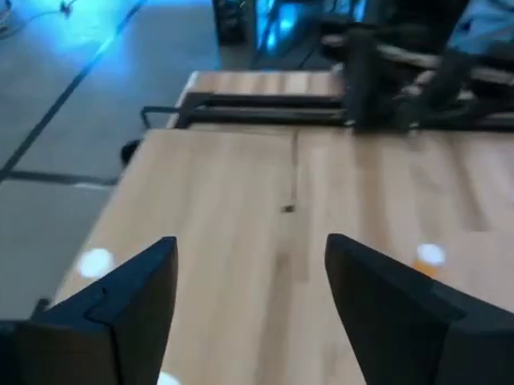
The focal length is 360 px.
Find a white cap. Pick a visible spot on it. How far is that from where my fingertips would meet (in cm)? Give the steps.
Where the fingertips would meet: pixel (251, 252), depth ≈ 11.0 cm
White cap: pixel (431, 253), depth ≈ 41.7 cm
Forward = object depth - fingertip depth = 41.7 - 11.0 = 30.7 cm
Right of the fingertips ≈ 24.1 cm
Down from the fingertips ≈ 5.7 cm
Total distance = sqrt(forward^2 + right^2 + down^2) = sqrt(30.7^2 + 24.1^2 + 5.7^2) = 39.4 cm
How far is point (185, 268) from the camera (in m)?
0.344
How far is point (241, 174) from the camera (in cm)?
41.6
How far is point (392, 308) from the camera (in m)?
0.071
